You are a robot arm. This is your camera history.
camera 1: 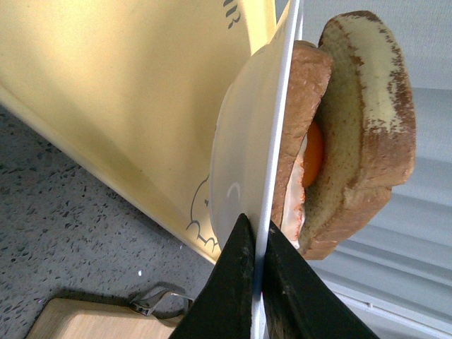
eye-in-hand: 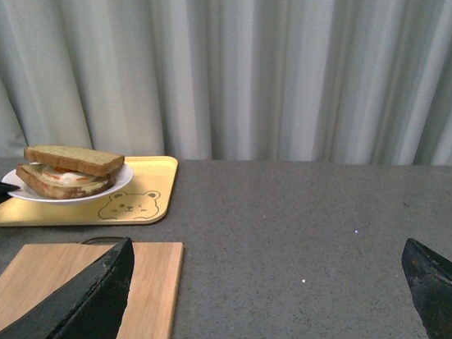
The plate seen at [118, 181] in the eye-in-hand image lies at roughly 22 in from the camera.
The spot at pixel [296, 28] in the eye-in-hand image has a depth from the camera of 25 in.
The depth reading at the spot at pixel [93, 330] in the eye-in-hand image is 3 in.
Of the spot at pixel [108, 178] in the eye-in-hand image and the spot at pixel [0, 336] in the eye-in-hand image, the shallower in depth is the spot at pixel [0, 336] in the eye-in-hand image.
